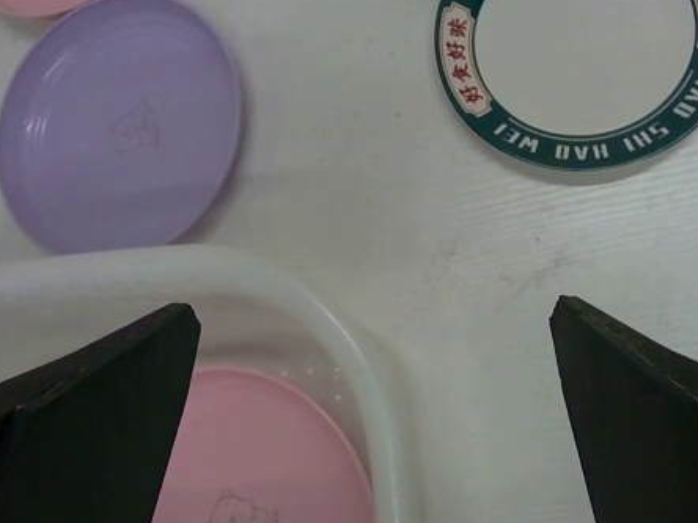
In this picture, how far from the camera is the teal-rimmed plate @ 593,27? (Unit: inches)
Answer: 14 inches
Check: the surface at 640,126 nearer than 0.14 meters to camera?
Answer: no
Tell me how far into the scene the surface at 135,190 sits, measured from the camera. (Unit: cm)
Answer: 46 centimeters
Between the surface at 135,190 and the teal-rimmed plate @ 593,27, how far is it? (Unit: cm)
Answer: 33 centimeters
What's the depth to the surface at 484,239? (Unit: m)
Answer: 0.38 meters
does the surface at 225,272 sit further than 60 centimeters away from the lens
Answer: no
